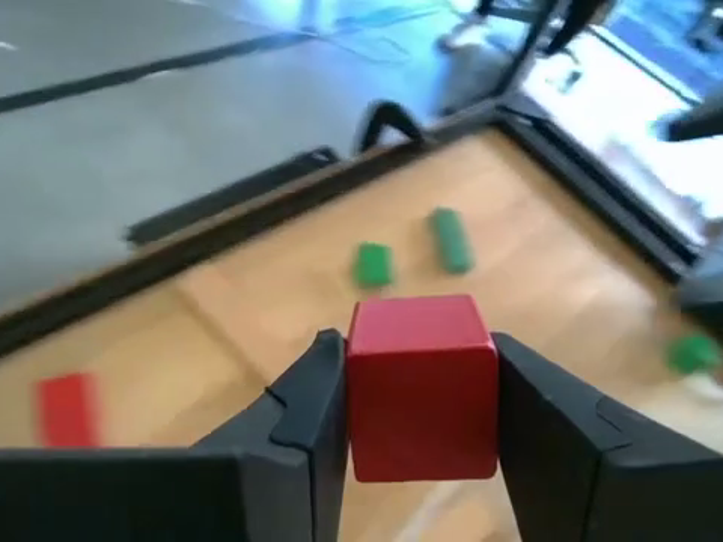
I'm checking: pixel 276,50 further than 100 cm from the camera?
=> yep
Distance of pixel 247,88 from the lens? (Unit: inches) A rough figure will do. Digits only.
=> 74
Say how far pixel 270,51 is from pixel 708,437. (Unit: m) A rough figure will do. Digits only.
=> 2.06
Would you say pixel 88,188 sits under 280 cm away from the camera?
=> yep
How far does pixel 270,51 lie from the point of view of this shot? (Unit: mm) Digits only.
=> 2061
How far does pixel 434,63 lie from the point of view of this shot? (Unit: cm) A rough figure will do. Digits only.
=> 242
